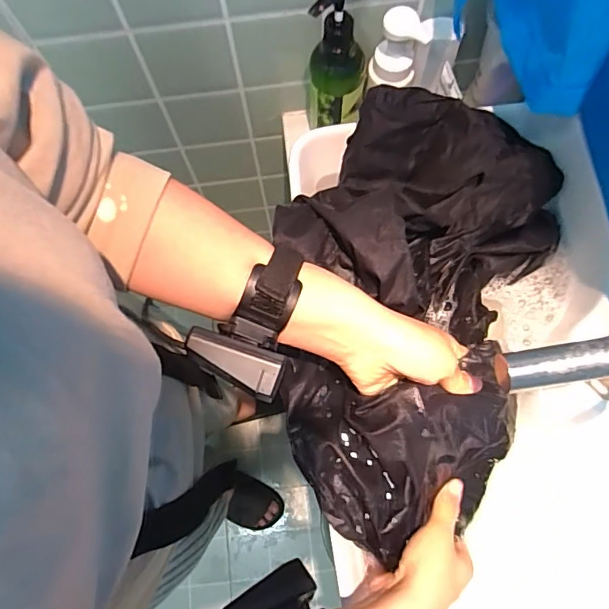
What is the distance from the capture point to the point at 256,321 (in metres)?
0.343

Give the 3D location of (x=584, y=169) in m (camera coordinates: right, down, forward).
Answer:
(0.284, -0.136, 0.516)

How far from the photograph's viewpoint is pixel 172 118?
0.656 metres

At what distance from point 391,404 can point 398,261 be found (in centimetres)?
11.4

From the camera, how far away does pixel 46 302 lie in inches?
8.02

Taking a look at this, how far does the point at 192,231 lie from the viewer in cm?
31.8

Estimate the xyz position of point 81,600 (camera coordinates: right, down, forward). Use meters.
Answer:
(-0.106, 0.141, 0.232)

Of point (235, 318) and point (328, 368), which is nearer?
point (235, 318)

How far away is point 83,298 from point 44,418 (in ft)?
0.178

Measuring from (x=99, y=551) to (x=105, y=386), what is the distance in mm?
87

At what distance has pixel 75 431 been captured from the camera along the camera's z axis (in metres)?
0.215

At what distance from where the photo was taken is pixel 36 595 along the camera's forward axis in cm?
19.4

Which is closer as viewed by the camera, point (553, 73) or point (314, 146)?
point (553, 73)

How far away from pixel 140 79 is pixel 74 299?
46.8 centimetres

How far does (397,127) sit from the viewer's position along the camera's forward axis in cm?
46.1

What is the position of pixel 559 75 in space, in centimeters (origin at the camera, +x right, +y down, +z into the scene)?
(19.6, -17.5, 39.6)

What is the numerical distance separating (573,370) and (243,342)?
0.706ft

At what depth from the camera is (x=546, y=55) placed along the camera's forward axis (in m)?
0.395

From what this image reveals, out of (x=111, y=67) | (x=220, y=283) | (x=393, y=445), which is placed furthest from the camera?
(x=111, y=67)

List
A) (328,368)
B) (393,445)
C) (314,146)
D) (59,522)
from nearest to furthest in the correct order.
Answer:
(59,522)
(393,445)
(328,368)
(314,146)

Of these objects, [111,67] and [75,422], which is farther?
[111,67]

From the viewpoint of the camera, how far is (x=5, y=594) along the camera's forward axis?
17.9 centimetres

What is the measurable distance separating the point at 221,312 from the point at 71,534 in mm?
165
